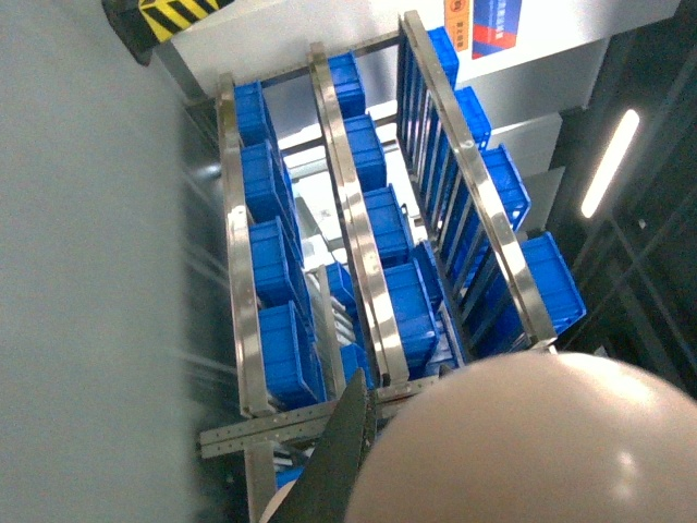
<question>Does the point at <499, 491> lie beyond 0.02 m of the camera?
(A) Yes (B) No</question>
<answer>A</answer>
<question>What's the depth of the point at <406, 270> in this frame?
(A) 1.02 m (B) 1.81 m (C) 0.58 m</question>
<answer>B</answer>
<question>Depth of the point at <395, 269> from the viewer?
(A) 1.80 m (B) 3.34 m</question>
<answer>A</answer>
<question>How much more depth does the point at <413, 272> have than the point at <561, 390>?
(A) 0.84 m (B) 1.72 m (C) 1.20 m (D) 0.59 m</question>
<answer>B</answer>
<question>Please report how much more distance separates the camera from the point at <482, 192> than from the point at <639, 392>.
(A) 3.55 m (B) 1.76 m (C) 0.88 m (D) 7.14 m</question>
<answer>B</answer>
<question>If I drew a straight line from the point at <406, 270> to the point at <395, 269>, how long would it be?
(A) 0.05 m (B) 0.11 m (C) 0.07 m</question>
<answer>A</answer>
